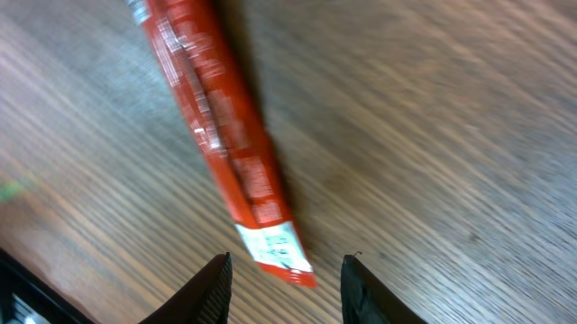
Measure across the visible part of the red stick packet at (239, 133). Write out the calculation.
Real size: about 2.6 cm
Edge pixels: (202, 152), (262, 123)
Apparent size = sqrt((262 - 202)^2 + (152 - 123)^2) = 67 px
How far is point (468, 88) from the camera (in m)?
0.081
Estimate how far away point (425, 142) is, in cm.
9.1
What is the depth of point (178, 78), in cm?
9.9
